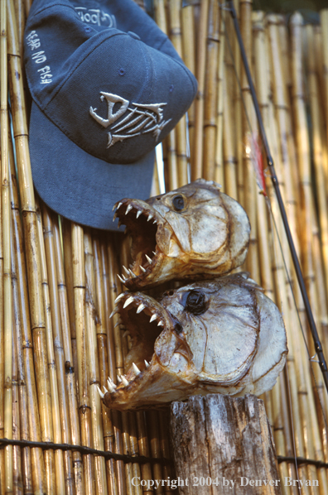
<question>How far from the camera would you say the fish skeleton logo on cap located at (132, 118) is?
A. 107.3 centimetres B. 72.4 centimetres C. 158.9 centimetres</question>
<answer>A. 107.3 centimetres</answer>
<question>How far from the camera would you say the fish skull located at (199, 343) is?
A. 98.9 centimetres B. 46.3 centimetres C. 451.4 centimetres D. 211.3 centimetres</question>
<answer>A. 98.9 centimetres</answer>
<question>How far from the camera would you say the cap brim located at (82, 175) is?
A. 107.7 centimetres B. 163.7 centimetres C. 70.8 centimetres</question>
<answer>A. 107.7 centimetres</answer>
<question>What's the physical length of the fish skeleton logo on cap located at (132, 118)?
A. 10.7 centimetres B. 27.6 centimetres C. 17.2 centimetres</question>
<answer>A. 10.7 centimetres</answer>
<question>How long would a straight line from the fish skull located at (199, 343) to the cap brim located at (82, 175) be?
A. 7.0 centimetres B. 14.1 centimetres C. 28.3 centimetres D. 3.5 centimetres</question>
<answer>C. 28.3 centimetres</answer>
